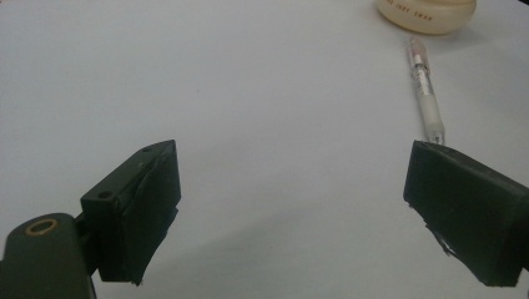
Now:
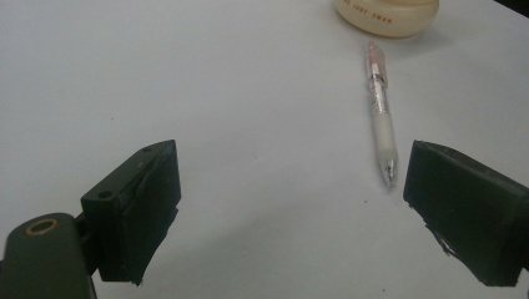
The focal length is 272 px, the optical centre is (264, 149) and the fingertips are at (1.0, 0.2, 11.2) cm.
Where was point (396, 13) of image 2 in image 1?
[436, 11]
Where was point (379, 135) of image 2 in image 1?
[426, 113]
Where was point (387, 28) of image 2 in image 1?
[427, 25]
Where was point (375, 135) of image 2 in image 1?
[421, 114]
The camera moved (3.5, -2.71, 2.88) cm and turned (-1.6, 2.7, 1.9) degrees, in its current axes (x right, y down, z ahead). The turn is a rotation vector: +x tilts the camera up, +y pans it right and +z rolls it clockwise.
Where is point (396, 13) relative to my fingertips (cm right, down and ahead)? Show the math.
In image 1: (436, 11)
Lens distortion: small, but the point shifts too little to triangulate reliably
Depth by eye ≈ 23.6 cm
Right of the camera ≈ 11.5 cm
Down from the camera ≈ -12.0 cm
From the fingertips = (right, down, depth) - fingertips = (11.5, -12.0, 23.6) - (1.0, 0.2, 11.2) = (10.5, -12.2, 12.4) cm
Between the fingers? no
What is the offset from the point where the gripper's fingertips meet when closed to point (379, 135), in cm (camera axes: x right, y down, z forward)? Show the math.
In image 1: (426, 113)
Lens distortion: small
Corrected for the turn = (426, 113) rotated by (1.6, -2.7, -1.9) degrees = (408, 101)
Parallax in y = 101 - 135 = -34 px
Pixels from centre = 101 - 149 = -48 px
Depth = (focal length · move down - pixels from centre · move ahead) / parallax = (272 · (-2.71) - (-48) · 2.88) / (-34) = (-737.12 - (-138.24)) / (-34) = -598.88 / (-34) = 17.6 cm
Right of the camera = (x - centre x) · depth / focal length = (379 - 264) · 17.6 / 272 = 7.4 cm
Down from the camera = (y - centre y) · depth / focal length = (135 - 149) · 17.6 / 272 = -0.9 cm
From the fingertips = (right, down, depth) - fingertips = (7.4, -0.9, 17.6) - (1.0, 0.2, 11.2) = (6.4, -1.1, 6.4) cm
Between the fingers? no
